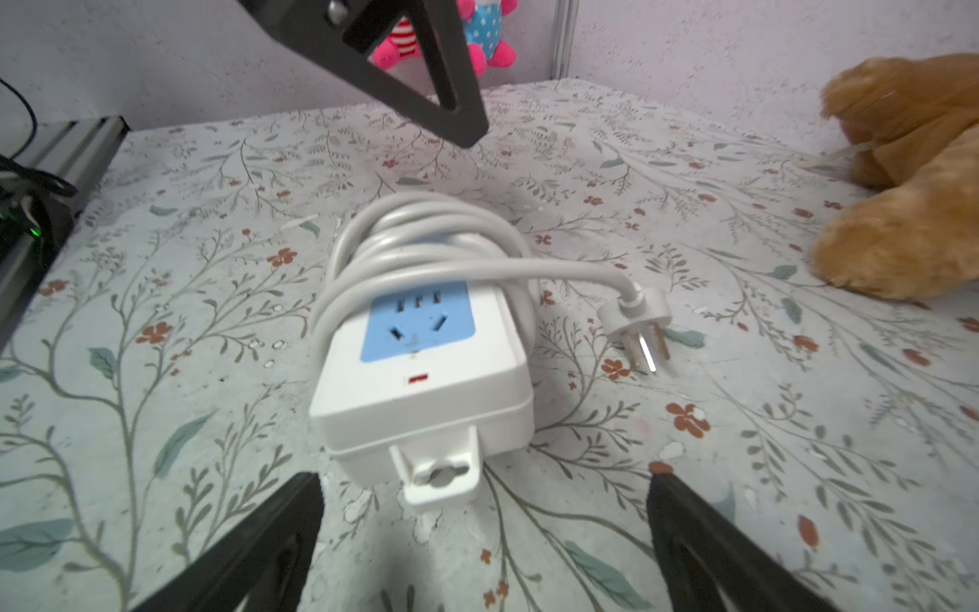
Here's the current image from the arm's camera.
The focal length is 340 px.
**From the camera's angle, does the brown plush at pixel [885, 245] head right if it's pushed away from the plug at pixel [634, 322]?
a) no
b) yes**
b) yes

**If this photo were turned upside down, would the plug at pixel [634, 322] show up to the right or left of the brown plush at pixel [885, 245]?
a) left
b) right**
b) right

